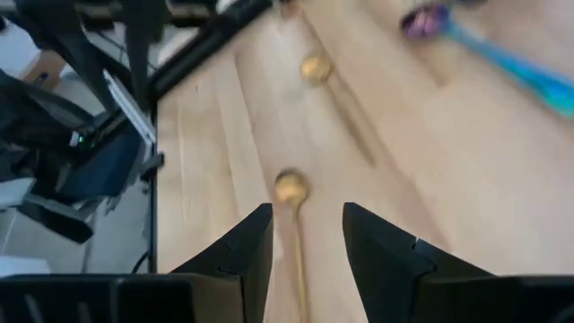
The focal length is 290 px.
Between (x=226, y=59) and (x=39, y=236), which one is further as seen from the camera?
(x=39, y=236)

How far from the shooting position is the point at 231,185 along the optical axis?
14.80 inches

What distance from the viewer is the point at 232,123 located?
429 millimetres

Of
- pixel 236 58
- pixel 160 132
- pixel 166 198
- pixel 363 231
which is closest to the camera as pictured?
pixel 363 231

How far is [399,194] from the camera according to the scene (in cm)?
25.7

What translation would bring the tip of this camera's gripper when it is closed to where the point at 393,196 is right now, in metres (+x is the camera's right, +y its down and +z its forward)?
(0.086, 0.011, 0.150)

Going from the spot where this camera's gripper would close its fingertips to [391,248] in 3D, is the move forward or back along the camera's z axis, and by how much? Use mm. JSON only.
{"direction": "back", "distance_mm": 39}

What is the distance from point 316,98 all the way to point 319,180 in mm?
112

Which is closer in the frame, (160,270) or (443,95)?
(443,95)

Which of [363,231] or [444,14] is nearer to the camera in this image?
[363,231]

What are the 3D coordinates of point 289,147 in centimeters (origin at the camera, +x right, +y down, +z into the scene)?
(0.5, -1.9, 35.0)

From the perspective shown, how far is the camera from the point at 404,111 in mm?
287

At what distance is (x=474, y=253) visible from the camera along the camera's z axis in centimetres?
21.0

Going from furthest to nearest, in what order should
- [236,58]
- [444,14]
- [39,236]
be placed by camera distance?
[39,236], [236,58], [444,14]

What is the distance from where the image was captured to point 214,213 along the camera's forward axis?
0.372m

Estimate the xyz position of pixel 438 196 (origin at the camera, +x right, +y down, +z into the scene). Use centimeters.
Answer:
(12.7, 2.8, 23.9)

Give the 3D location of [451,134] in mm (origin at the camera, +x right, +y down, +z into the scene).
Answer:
(147, -26, 254)

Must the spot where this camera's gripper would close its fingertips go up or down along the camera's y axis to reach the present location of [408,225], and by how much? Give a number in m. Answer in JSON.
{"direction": "down", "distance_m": 0.034}

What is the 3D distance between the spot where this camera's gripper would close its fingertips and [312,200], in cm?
19.5

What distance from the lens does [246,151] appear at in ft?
1.272

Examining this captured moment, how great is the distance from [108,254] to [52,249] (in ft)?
2.592

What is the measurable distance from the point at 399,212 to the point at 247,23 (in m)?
0.434

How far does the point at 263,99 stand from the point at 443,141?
0.805ft

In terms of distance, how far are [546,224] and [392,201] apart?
10.4 centimetres

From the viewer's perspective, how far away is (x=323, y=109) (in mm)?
346

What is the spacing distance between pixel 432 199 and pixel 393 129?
0.080 m

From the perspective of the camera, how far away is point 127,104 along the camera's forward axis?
0.520 m
